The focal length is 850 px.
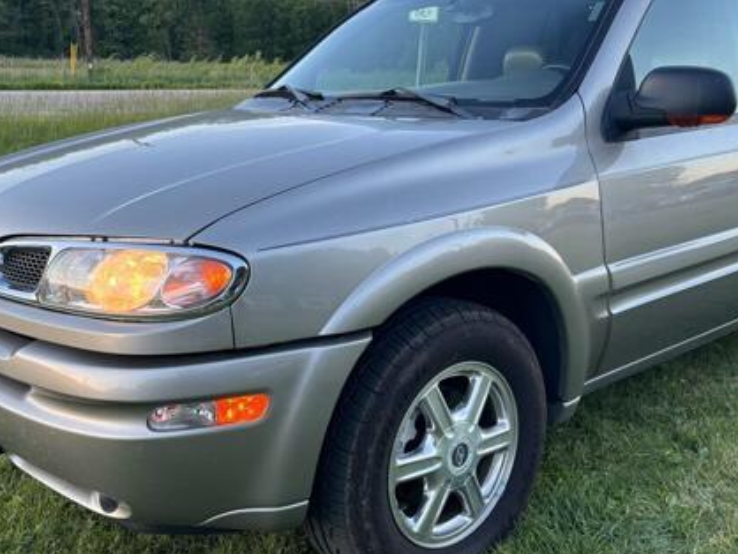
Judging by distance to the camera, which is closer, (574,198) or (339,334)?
(339,334)

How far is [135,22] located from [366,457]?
6735cm

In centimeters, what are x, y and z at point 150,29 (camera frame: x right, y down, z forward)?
(-1594, -1820, 6338)

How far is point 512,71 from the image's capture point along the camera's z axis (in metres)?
2.82

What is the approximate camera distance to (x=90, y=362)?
6.11ft

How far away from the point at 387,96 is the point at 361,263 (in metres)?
1.12

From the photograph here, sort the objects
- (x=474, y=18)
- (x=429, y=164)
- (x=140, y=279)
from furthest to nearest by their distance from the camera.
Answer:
(x=474, y=18), (x=429, y=164), (x=140, y=279)

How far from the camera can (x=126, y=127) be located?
309 cm

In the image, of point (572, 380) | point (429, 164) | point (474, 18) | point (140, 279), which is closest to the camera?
point (140, 279)

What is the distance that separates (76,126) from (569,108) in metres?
7.80

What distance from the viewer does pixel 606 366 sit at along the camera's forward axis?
2755 millimetres

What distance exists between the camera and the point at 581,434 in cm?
322

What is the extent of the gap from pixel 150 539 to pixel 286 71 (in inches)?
80.5

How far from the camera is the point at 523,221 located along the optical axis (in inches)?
91.3

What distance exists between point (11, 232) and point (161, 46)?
2593 inches

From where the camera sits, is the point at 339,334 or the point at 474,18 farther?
the point at 474,18

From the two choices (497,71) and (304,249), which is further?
(497,71)

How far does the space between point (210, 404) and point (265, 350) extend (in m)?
0.16

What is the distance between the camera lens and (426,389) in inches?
85.6

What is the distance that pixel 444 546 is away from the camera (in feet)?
7.63

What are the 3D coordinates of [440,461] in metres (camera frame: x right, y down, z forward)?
(0.19, 0.50, 2.27)

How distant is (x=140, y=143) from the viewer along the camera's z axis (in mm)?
2609

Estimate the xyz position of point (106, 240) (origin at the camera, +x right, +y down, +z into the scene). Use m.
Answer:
(-0.58, -0.08, 1.92)
